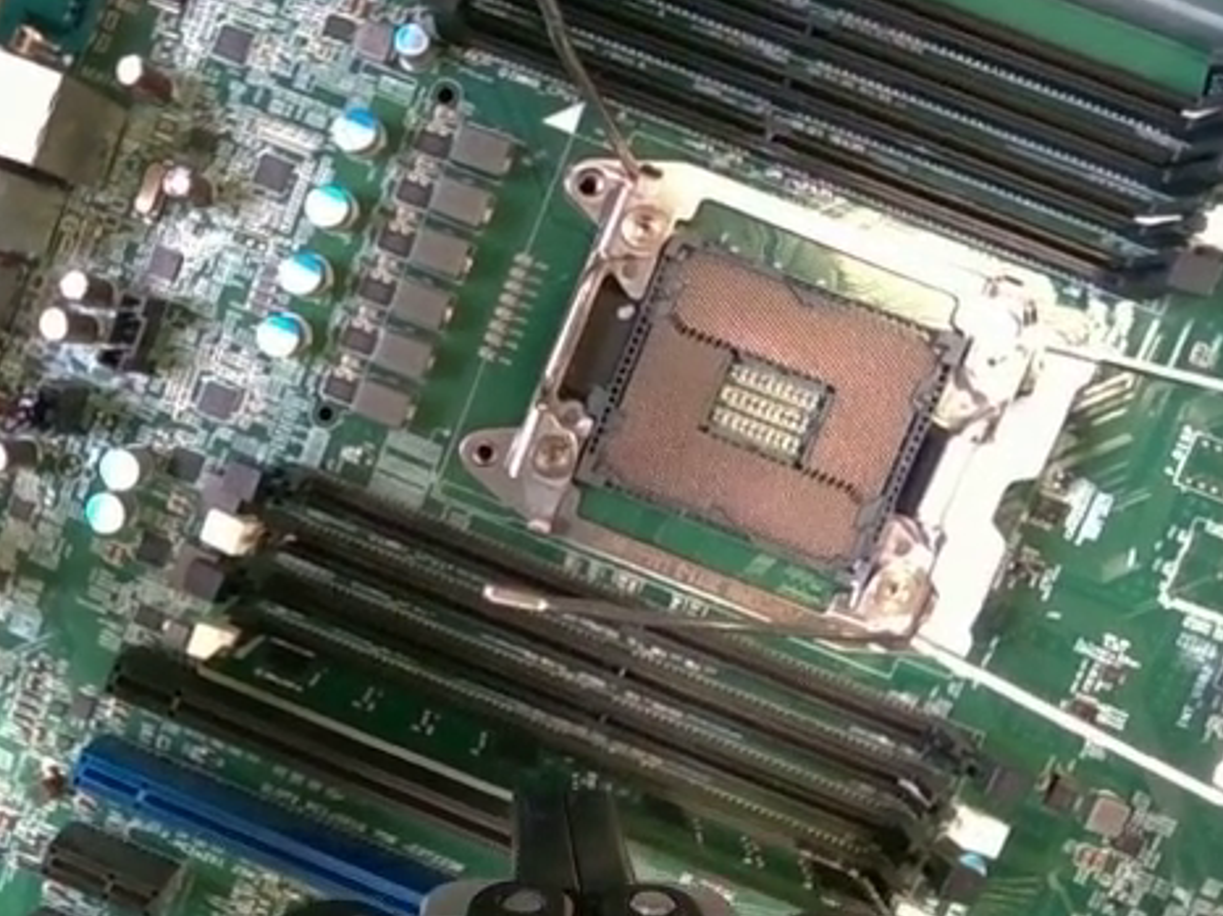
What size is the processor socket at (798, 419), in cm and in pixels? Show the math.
True span: about 5.8 cm
Endpoints: (625, 356), (911, 460)
Apparent span = sqrt((911 - 625)^2 + (460 - 356)^2) = 304 px
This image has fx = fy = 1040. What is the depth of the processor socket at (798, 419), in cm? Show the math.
Distance from the camera = focal length * true span / apparent span = 1040 * 5.8 / 304 = 19.8 cm
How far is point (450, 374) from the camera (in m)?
0.205
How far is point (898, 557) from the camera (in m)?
0.198
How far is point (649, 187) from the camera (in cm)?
19.7
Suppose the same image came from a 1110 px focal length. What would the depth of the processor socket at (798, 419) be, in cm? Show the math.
Distance from the camera = focal length * true span / apparent span = 1110 * 5.8 / 304 = 21.2 cm
